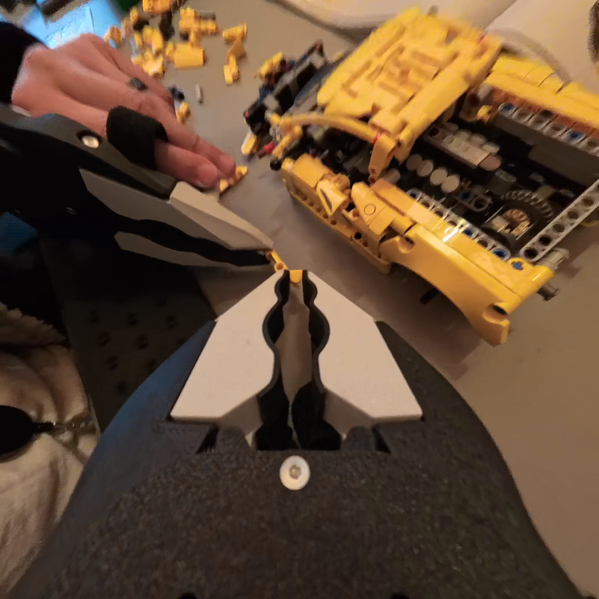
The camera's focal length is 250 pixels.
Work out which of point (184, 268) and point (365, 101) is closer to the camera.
point (365, 101)
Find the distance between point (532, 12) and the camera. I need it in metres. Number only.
0.147
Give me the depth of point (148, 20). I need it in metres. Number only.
0.334
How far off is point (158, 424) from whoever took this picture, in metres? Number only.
0.062
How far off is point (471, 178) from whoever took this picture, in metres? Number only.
0.128
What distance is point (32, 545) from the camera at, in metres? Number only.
0.129
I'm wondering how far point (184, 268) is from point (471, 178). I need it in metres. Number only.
0.197
